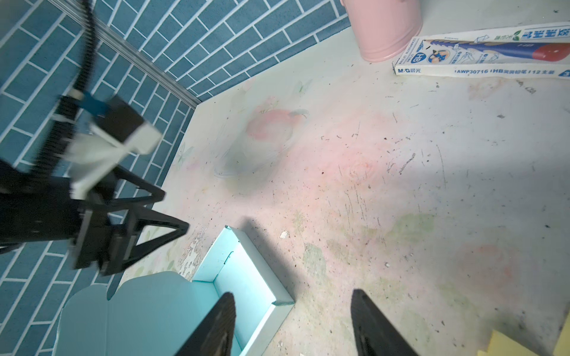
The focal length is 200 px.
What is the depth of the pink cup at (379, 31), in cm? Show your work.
Physical size ≈ 9.3 cm
Opposite edges: (353, 31), (419, 31)
Size in pixels = 419 − 353 = 66 px
Depth = focal length × physical size ÷ size in pixels = 200 × 9.3 ÷ 66 = 28.2 cm
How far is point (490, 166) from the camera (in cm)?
19.3
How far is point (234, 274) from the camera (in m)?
0.334
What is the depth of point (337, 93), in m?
0.353
